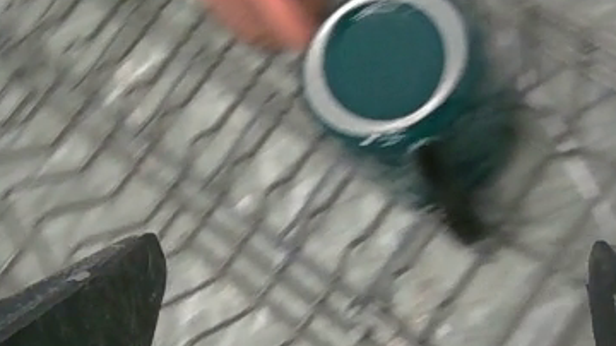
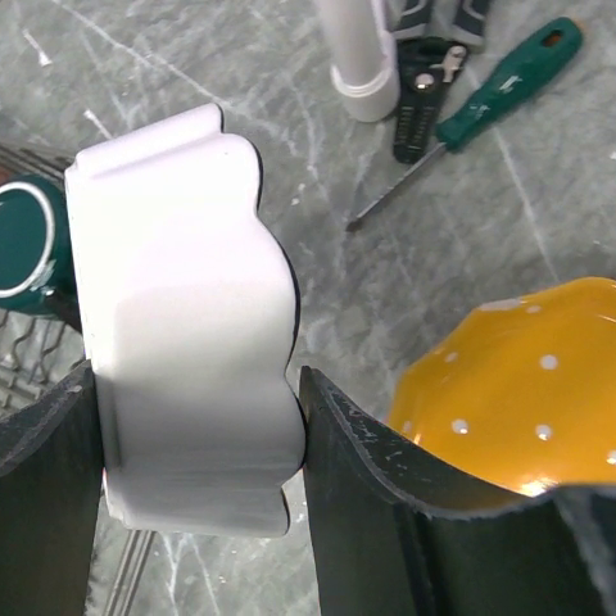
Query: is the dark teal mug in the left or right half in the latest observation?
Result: Left
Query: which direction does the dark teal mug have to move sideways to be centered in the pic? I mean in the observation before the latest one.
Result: Left
